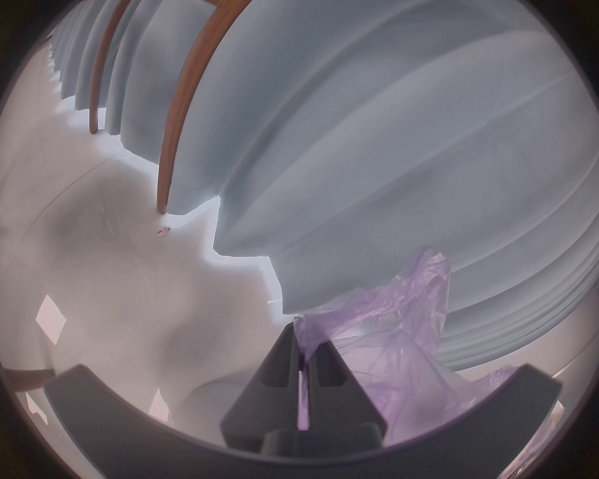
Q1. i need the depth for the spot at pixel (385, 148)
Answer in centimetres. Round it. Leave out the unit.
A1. 15

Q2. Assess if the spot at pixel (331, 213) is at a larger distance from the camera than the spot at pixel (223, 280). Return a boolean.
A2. false

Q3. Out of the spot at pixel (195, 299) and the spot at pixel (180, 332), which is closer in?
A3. spot at pixel (180, 332)

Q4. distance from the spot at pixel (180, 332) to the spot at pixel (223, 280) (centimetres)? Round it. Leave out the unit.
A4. 14

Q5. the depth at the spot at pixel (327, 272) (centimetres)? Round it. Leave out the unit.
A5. 29

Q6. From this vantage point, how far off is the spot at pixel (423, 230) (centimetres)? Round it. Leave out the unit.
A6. 18

